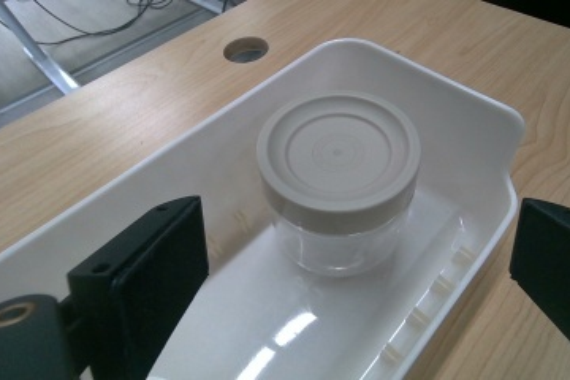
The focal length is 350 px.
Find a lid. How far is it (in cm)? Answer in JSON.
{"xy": [339, 143], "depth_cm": 17.2}
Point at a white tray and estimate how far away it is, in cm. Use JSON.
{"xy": [279, 322], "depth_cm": 20.3}
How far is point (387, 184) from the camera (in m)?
0.153
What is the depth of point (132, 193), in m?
0.161
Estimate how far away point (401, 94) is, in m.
0.214
